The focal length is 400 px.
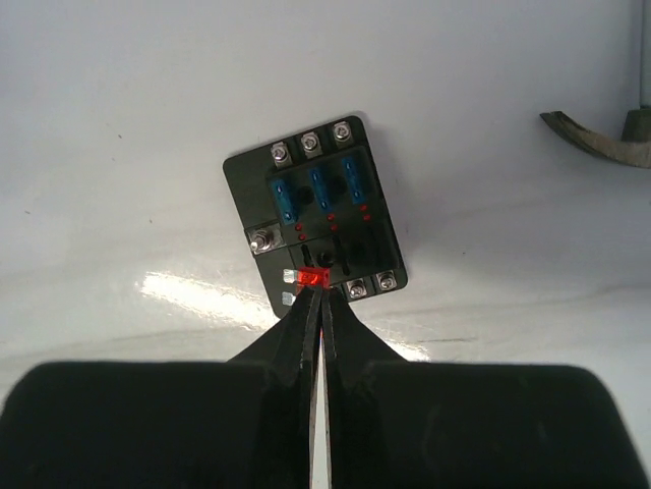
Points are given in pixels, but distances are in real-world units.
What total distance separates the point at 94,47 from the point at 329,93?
118mm

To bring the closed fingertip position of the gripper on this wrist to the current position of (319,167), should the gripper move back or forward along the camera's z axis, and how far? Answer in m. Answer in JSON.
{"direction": "forward", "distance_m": 0.021}

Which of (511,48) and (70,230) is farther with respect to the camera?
(70,230)

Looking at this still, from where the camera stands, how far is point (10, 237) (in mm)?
222

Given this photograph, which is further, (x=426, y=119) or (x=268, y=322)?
(x=268, y=322)

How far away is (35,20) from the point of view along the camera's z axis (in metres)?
0.194

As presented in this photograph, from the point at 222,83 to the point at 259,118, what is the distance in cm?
2.4

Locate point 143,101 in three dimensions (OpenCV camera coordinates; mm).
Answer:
(-91, -72, 196)

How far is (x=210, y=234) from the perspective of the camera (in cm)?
20.7

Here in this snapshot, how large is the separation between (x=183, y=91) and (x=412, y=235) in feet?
0.430

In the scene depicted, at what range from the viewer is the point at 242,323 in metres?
0.216

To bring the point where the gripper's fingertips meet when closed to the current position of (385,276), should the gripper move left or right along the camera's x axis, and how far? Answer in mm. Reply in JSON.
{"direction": "right", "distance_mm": 32}

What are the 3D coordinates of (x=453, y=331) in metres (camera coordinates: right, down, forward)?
(0.063, 0.043, 0.203)

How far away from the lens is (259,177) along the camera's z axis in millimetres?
192

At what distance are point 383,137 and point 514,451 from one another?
170mm

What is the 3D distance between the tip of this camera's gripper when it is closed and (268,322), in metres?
0.073

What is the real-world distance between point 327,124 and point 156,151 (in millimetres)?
88

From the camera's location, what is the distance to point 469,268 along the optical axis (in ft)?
0.638

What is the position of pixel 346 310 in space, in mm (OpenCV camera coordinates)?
(5, 18, 116)

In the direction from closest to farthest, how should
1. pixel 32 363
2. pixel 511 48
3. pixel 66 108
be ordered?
1. pixel 511 48
2. pixel 66 108
3. pixel 32 363

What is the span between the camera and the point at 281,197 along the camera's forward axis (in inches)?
6.73

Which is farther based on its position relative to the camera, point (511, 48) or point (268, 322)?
point (268, 322)

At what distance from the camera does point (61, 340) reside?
9.18 inches

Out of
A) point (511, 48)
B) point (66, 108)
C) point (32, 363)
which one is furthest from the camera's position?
point (32, 363)

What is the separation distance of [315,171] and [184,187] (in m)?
0.076

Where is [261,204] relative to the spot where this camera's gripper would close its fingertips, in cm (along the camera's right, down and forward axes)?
(-2.7, -3.9, 4.5)

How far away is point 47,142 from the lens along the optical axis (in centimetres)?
20.7
